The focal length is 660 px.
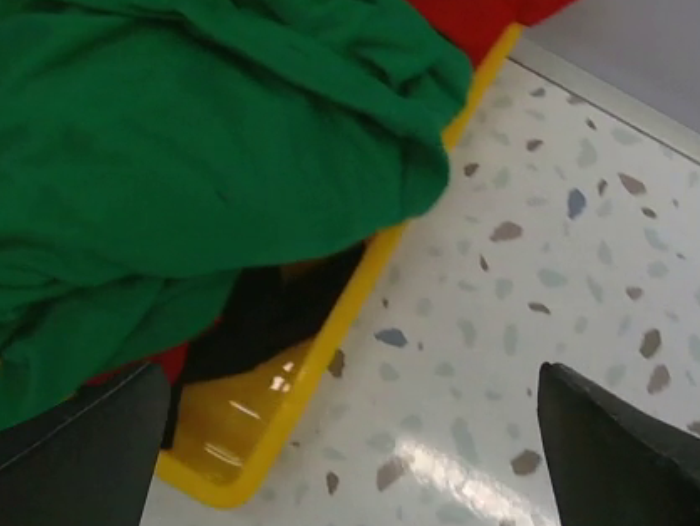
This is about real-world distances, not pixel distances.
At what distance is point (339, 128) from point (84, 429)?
7.91 inches

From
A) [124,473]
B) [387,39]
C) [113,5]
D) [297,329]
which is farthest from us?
[297,329]

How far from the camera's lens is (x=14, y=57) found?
0.26m

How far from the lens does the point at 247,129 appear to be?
0.26 m

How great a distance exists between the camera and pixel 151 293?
25.5 centimetres

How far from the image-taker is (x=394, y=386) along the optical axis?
39.4 cm

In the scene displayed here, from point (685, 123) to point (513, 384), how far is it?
0.747 ft

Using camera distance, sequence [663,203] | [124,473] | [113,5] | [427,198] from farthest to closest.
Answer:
1. [663,203]
2. [427,198]
3. [113,5]
4. [124,473]

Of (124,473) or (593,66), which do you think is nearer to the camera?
(124,473)

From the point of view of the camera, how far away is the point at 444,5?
0.35m

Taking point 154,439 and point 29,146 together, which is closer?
point 154,439

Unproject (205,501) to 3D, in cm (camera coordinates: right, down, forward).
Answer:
(-7.0, 11.5, 31.6)

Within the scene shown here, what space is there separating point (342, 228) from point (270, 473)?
165 mm

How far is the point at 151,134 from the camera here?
0.24 meters

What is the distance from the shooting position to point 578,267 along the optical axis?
418 mm

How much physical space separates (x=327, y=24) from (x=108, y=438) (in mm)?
213

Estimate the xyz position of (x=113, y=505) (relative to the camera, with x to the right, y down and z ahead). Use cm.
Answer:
(-4.3, 4.4, 11.9)

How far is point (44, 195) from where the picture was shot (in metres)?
0.23

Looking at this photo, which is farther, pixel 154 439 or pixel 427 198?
pixel 427 198

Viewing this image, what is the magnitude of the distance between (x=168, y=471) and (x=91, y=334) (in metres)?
0.10

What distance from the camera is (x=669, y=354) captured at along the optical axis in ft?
1.32

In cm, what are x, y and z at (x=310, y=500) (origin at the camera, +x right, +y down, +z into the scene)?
(-2.2, 13.6, 37.4)

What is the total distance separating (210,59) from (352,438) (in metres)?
0.23
